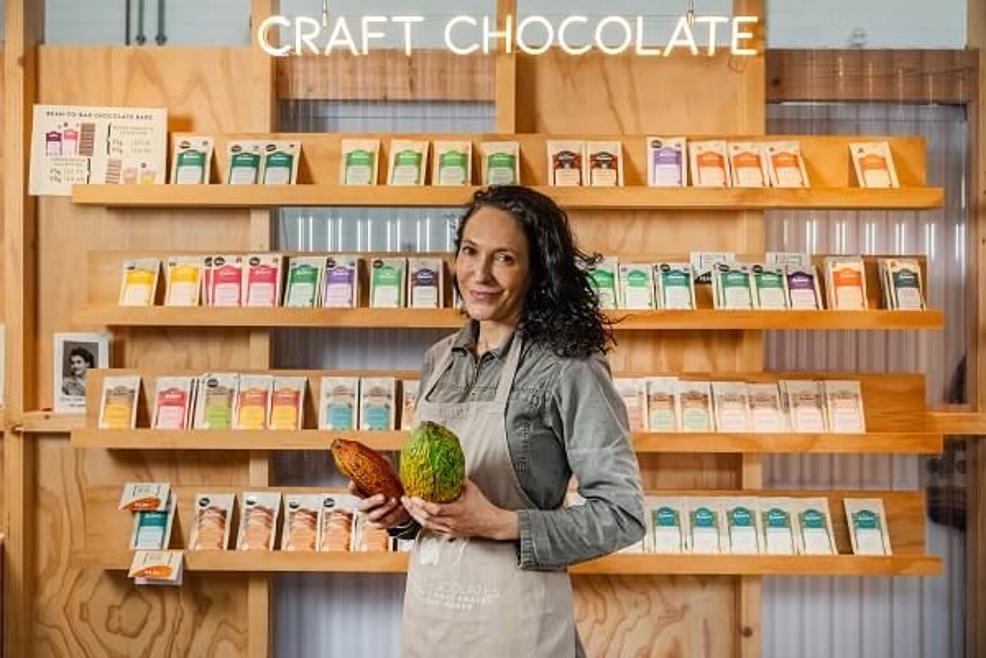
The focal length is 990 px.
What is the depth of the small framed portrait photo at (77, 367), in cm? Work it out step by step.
Endpoints: (80, 332), (80, 413)
True size ≈ 29.2 cm
Size in pixels = 413 - 332 = 81 px
Distance from the camera = focal length * true size / size in pixels = 990 * 29.2 / 81 = 356.9 cm
